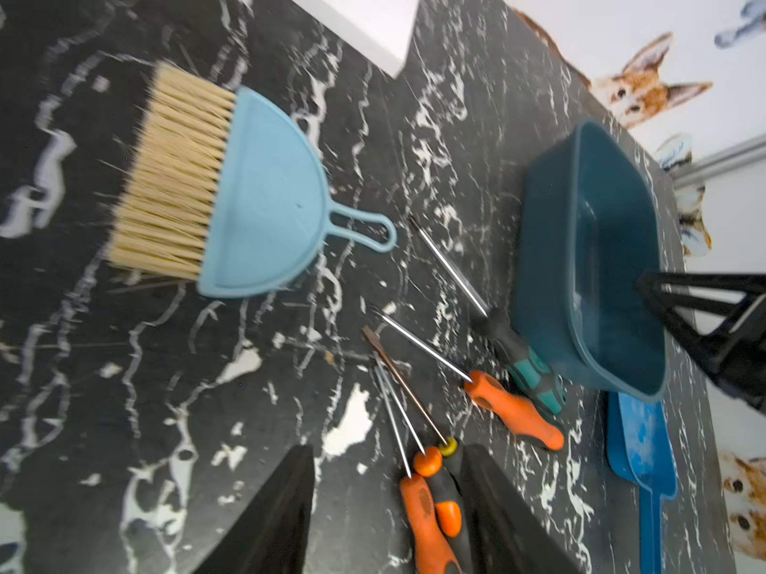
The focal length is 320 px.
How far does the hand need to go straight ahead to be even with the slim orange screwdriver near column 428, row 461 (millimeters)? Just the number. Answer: 75
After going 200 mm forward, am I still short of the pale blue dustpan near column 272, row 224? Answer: No
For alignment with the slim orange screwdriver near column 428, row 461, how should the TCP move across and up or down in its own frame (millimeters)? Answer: right by 24 / down by 105
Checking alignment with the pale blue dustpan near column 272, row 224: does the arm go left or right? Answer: left
